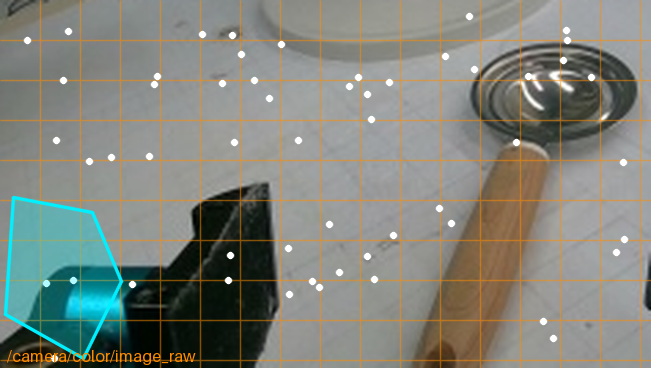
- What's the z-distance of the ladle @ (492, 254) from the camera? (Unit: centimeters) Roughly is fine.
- Roughly 19 cm from the viewpoint.
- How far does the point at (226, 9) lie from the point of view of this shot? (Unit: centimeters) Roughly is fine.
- That's 45 cm.
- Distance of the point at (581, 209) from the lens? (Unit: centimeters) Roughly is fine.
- Looks like 22 cm.
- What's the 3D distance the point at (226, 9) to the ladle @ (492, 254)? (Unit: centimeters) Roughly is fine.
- About 32 cm, straight-line.
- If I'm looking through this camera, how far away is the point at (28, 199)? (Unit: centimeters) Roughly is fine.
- That's 33 cm.
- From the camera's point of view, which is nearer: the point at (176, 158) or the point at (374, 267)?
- Looks like the point at (374, 267).
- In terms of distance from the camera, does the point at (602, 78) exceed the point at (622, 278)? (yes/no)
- Yes
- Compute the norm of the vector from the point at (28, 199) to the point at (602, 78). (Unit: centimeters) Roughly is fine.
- I'd say 29 cm.
